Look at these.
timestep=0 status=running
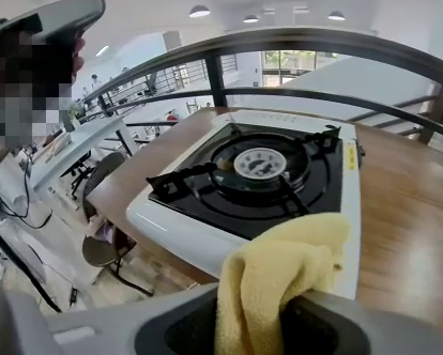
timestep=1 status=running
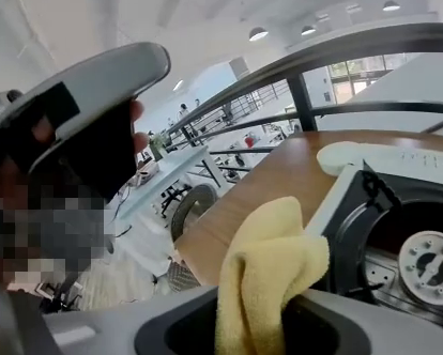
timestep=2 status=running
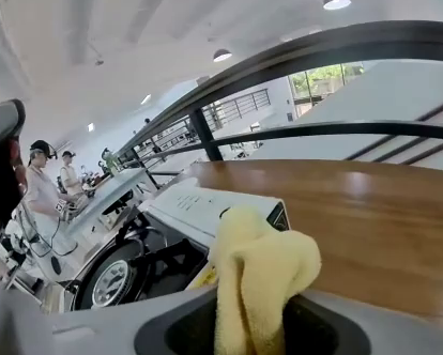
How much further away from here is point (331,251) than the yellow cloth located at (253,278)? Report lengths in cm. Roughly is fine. 9 cm
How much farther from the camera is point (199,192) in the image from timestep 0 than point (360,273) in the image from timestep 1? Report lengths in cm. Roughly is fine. 11 cm
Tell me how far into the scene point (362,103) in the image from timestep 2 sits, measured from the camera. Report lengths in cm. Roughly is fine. 120 cm
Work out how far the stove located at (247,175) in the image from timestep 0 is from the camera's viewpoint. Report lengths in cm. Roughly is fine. 19 cm
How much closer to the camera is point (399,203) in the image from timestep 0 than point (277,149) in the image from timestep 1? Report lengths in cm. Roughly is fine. 38 cm
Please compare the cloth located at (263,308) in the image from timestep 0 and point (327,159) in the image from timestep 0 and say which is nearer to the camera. the cloth located at (263,308) in the image from timestep 0
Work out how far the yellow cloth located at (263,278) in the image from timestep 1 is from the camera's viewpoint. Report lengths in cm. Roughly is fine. 6 cm
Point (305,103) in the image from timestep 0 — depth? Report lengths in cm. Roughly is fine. 171 cm
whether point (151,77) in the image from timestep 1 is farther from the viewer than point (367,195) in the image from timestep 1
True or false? false
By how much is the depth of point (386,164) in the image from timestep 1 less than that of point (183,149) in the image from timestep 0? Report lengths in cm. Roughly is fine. 31 cm
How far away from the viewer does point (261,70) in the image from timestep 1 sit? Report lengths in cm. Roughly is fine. 64 cm
